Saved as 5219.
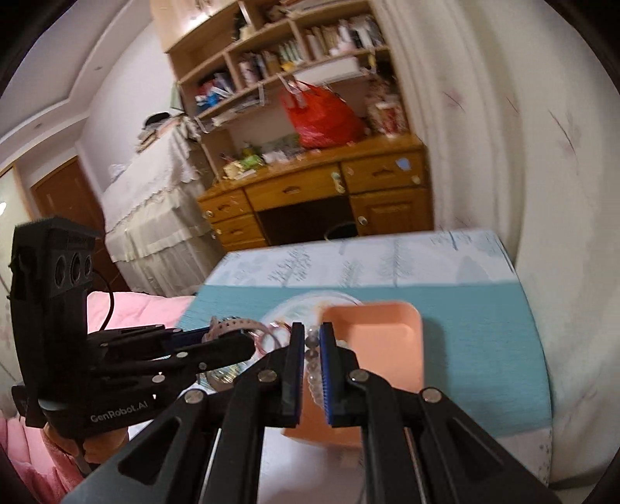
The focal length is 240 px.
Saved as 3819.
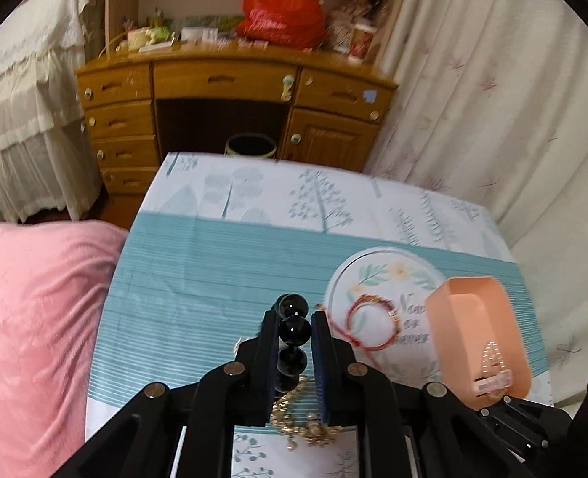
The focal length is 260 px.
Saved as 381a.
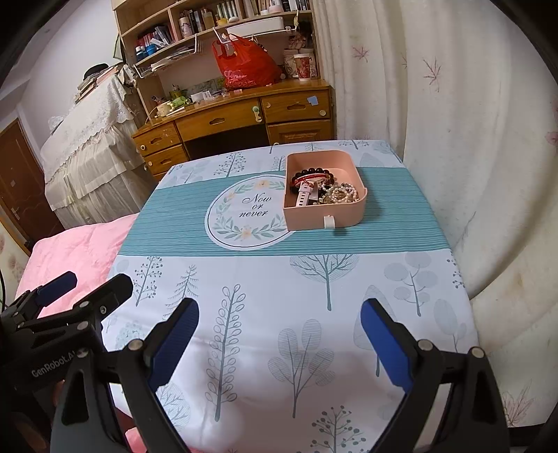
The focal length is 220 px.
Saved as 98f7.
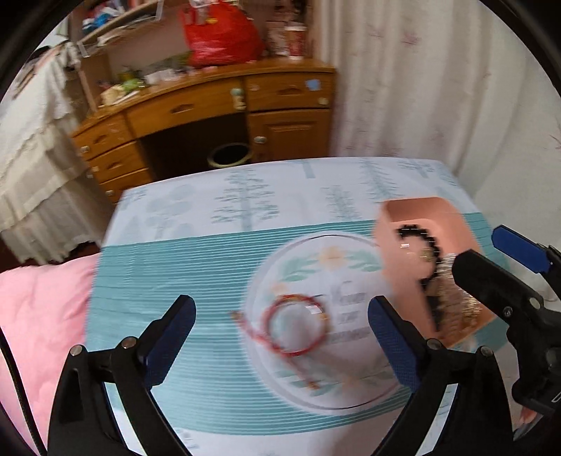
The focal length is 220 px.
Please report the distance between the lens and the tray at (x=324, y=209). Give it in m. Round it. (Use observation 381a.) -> ~0.31 m
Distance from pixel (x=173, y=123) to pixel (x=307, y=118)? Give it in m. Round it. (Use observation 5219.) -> ~0.90 m
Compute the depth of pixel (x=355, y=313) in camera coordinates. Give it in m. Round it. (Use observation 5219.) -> ~0.30 m
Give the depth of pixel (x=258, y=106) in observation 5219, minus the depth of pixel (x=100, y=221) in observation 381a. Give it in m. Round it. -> -0.34 m
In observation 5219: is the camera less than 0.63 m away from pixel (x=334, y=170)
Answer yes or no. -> No
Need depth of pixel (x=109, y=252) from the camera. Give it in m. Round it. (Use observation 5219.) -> ~1.80 m
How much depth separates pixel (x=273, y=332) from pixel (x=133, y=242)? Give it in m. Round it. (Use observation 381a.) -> ~0.16 m
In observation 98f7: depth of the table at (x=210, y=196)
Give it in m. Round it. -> ~0.30 m
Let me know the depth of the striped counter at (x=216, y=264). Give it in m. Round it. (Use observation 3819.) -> ~0.27 m
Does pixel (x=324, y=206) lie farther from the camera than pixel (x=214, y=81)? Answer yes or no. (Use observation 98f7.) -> No
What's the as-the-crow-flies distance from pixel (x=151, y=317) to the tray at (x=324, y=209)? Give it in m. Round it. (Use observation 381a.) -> ~0.32 m
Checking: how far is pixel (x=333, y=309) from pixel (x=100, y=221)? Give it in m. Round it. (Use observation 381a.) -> ~1.95 m
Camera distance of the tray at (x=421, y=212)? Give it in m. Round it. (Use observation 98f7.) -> ~0.25 m
